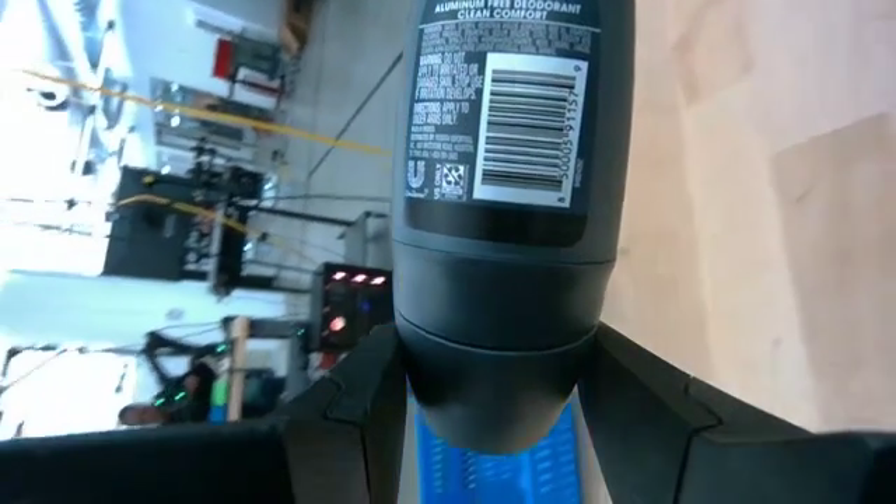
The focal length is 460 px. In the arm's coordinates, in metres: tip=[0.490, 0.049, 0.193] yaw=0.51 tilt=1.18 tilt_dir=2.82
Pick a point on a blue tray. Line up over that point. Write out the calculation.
Blue tray: pixel (465, 476)
Spot straight below the gripper: (841, 385)
Offset right in the picture ~ -0.296 m
Offset up in the picture ~ -0.050 m
Picture right, in the arm's axes = (cos(yaw), sin(yaw)) = (cos(0.51), sin(0.51)) = (0.873, 0.488)
Picture up, in the arm's axes = (-sin(yaw), cos(yaw)) = (-0.488, 0.873)
Move = offset right * picture right + offset up * picture up = -0.296 * (0.873, 0.488) + (-0.050) * (-0.488, 0.873) = (-0.234, -0.188) m
Goal = tip + move = (0.490, 0.049) + (-0.234, -0.188) = (0.256, -0.139) m
Length of the move = sqrt((-0.234)**2 + (-0.188)**2) = 0.300 m
Lined up already (within 0.02 m)? 0.300 >= 0.02, so no
